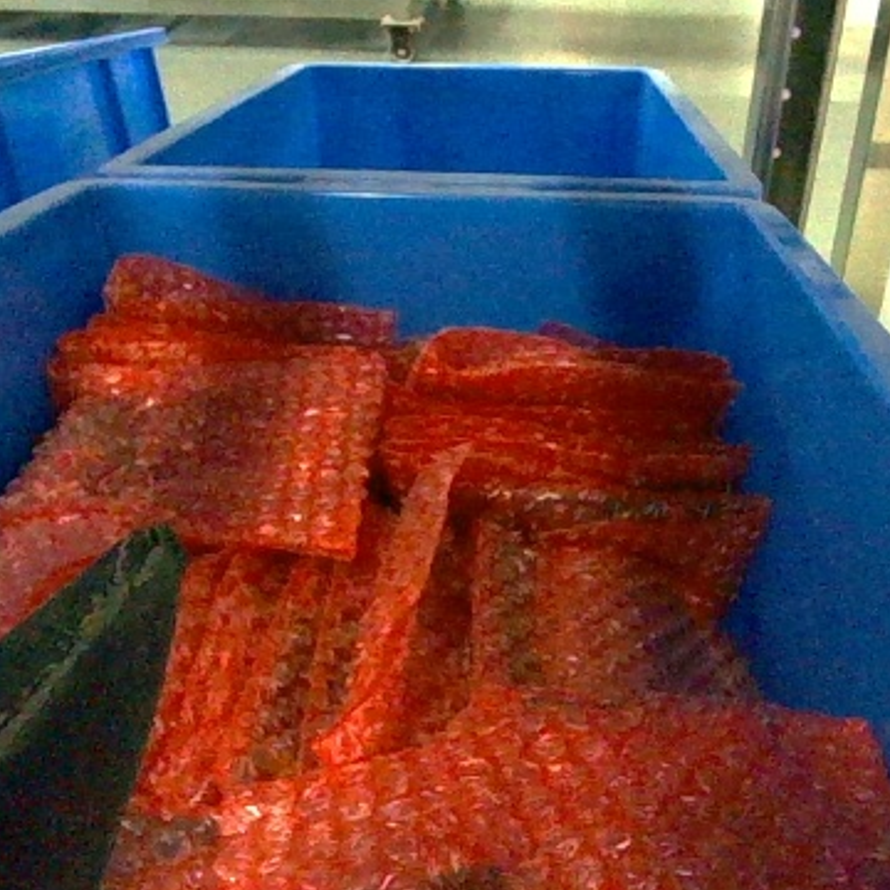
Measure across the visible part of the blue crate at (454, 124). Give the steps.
True size ~ 35.3 cm
Opposite edges: (195, 117), (717, 133)
Apparent size = sqrt((717 - 195)**2 + (133 - 117)**2) = 522 px
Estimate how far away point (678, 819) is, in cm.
21.9
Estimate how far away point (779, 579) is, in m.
0.35
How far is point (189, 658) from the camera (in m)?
0.29
